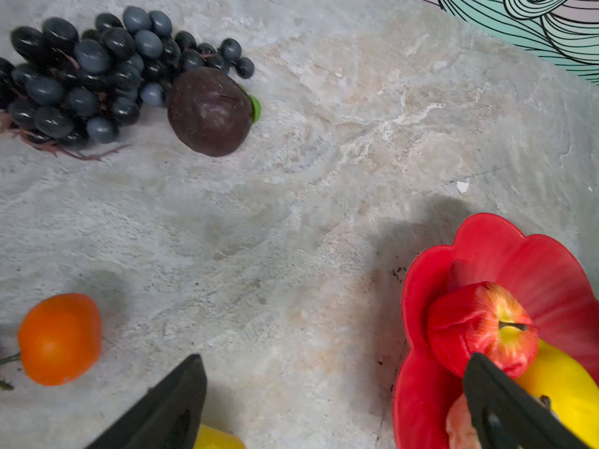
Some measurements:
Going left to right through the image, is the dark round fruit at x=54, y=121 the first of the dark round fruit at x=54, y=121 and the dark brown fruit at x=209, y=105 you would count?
Yes
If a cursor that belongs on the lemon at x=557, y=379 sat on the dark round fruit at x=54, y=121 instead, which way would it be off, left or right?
Left
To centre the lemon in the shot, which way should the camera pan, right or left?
Right
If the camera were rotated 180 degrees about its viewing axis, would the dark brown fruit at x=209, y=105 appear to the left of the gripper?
No
